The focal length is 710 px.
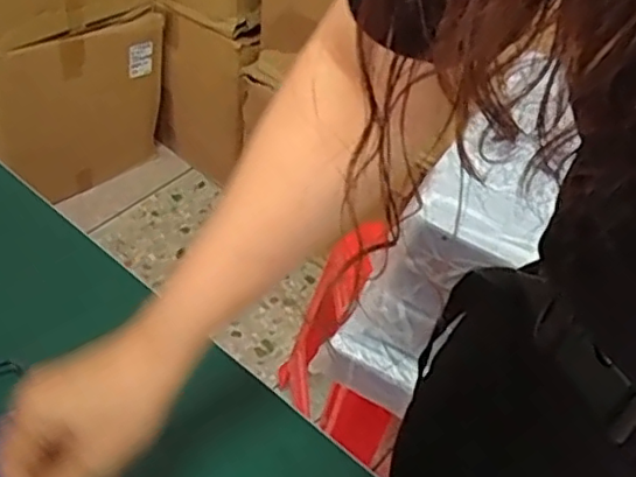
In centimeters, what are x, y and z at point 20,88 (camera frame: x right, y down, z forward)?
(-64.0, -32.5, 147.2)

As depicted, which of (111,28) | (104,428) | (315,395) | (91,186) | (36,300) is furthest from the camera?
(91,186)

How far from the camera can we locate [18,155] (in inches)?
61.85

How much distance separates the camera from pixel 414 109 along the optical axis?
1.328ft

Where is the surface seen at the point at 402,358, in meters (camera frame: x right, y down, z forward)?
(0.097, 0.142, 0.867)

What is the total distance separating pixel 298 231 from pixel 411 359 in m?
0.492

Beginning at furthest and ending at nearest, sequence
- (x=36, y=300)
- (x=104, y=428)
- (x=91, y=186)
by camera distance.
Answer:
(x=91, y=186) > (x=36, y=300) > (x=104, y=428)

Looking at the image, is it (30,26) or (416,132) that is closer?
(416,132)

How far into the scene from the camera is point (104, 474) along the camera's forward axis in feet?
1.304

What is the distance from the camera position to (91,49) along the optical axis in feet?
5.092

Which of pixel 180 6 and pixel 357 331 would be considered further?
pixel 180 6

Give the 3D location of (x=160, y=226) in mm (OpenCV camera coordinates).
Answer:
(-390, -30, 1727)

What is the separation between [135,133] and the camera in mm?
1783

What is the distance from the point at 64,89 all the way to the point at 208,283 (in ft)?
4.321

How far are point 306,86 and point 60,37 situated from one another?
1.298 metres

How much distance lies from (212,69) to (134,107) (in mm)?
240

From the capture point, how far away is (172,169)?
6.138 ft

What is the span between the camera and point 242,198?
0.404 m

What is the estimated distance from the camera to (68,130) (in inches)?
64.12

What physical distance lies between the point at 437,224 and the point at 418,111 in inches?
11.85

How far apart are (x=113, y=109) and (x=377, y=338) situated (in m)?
1.083

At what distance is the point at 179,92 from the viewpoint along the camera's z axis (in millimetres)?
1724
